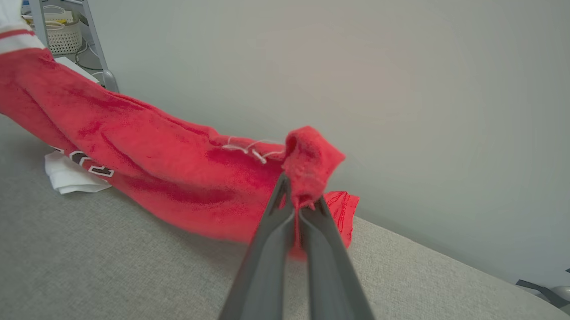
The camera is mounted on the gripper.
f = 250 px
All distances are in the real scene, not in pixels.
Operator: how far away is the spot at pixel <380, 0> from the spot at pixel <278, 34>
Robot: Approx. 0.164m
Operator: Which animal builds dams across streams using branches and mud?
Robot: The beaver
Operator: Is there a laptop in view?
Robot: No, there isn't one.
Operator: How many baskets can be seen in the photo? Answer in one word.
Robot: One
Operator: Please compute the straight-line distance between the basket seen at <61, 34> and the spot at pixel <53, 289>.
Robot: Approx. 1.489m
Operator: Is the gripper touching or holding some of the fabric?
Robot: Yes, the gripper's tips are pinching part of the fabric.
Operator: How far off is the spot at pixel <380, 0> from whoever took this picture?
Robot: Approx. 0.313m
Operator: What is the depth value of the basket seen at <61, 34>?
Robot: Approx. 1.141m
